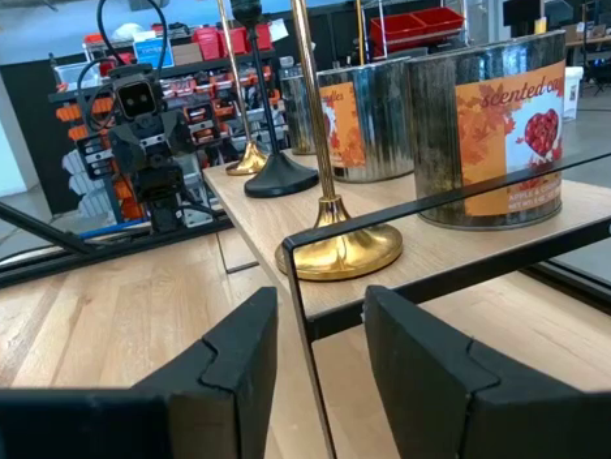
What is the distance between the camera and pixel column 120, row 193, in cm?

261.6 centimeters.

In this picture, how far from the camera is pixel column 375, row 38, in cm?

388.2 centimeters.

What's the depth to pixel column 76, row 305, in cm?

56.5 centimeters.

